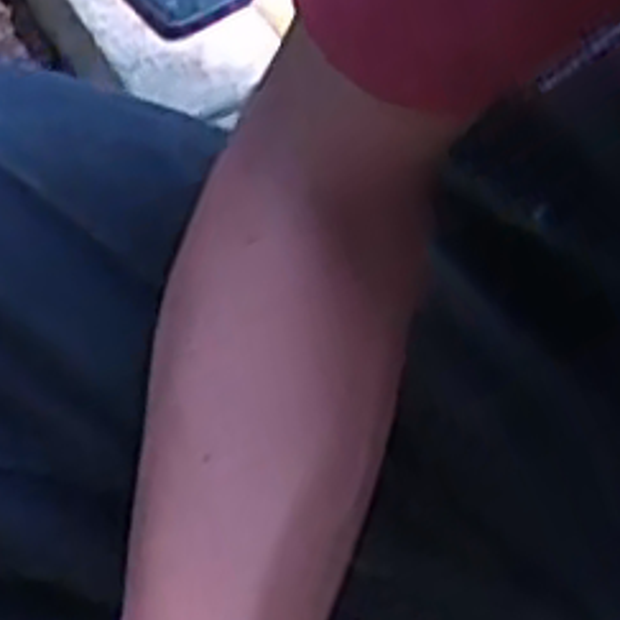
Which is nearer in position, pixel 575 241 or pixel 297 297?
pixel 297 297

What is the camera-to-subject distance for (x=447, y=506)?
0.512 meters

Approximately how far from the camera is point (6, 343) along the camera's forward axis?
0.424m

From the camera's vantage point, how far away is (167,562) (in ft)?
1.267

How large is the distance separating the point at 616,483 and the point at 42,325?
20.2cm

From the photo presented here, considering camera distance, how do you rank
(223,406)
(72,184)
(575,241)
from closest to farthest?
(223,406)
(72,184)
(575,241)

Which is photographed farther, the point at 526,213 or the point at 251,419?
the point at 526,213

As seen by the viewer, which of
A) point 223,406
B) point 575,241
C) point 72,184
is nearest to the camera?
point 223,406

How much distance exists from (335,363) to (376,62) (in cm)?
9.4

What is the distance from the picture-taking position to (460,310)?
1.703ft

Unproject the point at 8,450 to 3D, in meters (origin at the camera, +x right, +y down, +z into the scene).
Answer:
(-0.090, 0.042, 0.436)

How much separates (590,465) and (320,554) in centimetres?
13.6

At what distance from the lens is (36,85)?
0.468 meters

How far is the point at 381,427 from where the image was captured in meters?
0.425

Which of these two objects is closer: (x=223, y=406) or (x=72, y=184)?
(x=223, y=406)

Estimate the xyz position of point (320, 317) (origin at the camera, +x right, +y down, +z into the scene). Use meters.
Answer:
(0.003, 0.002, 0.397)

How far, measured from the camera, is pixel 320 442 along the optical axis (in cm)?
40.1

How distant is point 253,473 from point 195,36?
0.569 metres

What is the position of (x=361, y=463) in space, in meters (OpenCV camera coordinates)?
(0.014, 0.042, 0.416)

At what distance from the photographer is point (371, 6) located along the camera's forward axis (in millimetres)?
338

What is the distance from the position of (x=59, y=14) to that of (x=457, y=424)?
1.747 feet

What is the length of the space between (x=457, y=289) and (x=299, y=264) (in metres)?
0.138

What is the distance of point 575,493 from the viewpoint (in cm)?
50.7
